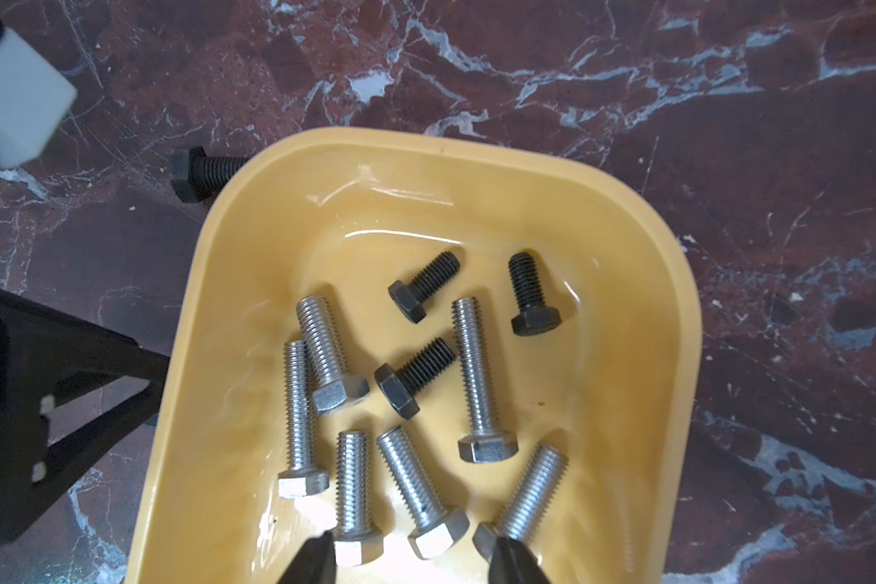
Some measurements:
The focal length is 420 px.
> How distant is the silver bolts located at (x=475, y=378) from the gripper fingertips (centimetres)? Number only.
9.4
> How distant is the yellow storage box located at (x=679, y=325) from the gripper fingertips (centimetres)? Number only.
9.5
